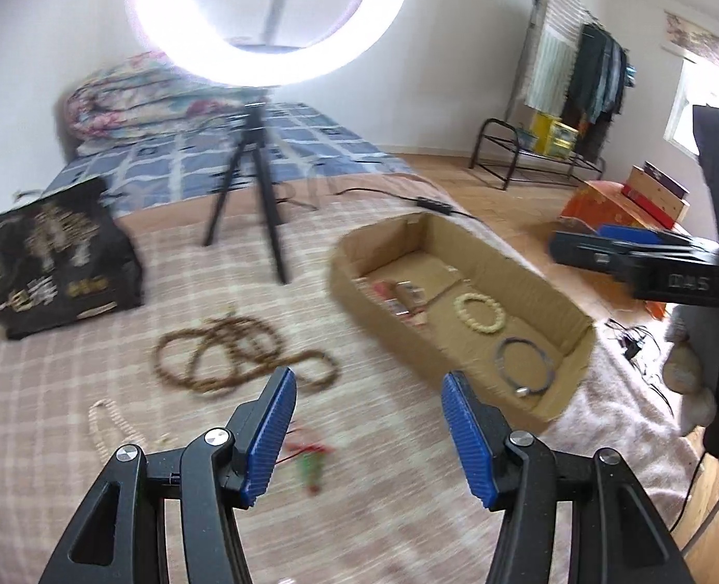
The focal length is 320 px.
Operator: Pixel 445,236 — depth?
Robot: 15.5 in
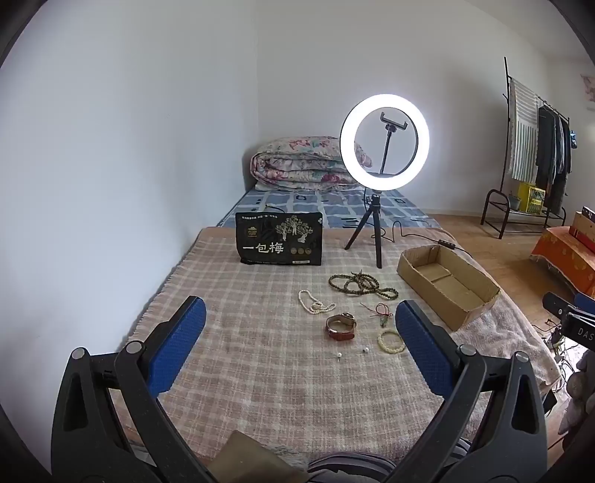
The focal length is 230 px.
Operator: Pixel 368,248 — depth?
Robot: 28.0 in
